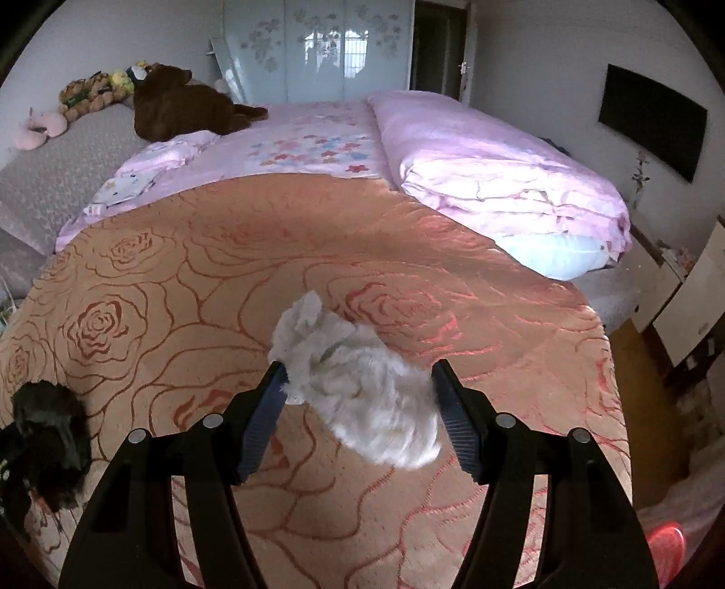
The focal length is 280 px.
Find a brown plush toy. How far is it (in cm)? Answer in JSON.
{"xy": [181, 108], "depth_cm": 90.7}
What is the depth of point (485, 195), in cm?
52.8
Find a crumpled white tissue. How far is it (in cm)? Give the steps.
Pixel: (358, 385)
Endpoints: (327, 428), (387, 347)
Apparent size = sqrt((387 - 327)**2 + (428 - 347)**2) = 101 px
Real size ~ 3.9 cm
Depth = focal length * real size / apparent size = 280 * 3.9 / 101 = 10.8 cm
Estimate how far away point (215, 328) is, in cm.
15.4
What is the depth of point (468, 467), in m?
0.068
